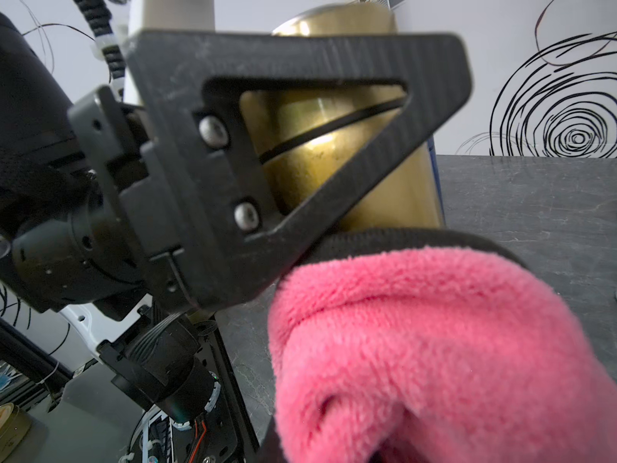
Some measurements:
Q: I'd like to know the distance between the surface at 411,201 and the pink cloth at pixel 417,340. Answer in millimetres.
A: 44 mm
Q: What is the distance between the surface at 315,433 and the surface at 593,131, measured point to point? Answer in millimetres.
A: 727 mm
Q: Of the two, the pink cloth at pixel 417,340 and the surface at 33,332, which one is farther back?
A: the surface at 33,332
